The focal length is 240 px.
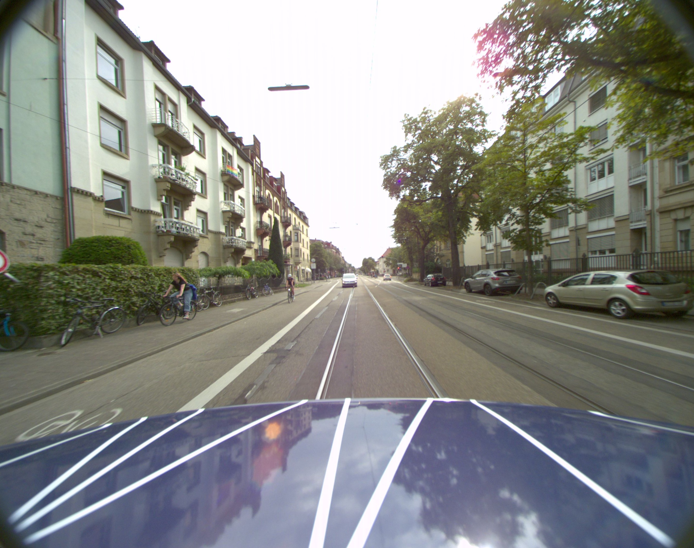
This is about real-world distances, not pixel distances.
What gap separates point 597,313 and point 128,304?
1603 cm

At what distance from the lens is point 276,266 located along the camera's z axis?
24.0 meters

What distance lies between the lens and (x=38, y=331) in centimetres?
552

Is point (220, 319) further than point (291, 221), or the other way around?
point (291, 221)

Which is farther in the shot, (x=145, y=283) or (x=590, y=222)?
(x=590, y=222)

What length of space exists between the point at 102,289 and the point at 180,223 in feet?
36.0

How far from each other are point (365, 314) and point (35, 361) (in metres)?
8.65

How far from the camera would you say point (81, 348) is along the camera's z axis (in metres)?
5.93

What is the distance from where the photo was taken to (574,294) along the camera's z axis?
29.0 feet

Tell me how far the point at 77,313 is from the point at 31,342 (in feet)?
3.37

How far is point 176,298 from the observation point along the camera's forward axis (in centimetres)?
837

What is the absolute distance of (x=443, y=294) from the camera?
17.0 metres

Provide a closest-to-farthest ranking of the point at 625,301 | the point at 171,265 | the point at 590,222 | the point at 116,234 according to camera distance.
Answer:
the point at 625,301
the point at 116,234
the point at 171,265
the point at 590,222

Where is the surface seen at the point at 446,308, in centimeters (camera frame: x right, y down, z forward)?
(425, 137, 1054)

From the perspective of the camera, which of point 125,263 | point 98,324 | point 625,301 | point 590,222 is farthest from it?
point 590,222

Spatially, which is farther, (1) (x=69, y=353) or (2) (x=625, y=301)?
(2) (x=625, y=301)

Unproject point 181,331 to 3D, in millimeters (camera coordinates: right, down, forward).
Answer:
(-5212, 1723, 7609)

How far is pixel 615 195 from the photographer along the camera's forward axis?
1757 centimetres

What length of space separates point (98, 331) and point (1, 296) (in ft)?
6.80

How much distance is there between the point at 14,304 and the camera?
5456 millimetres

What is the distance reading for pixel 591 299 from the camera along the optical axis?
322 inches

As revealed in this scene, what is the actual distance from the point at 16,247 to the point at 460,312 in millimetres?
17308

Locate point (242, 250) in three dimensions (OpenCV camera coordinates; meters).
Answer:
(-10.81, -2.73, 24.86)
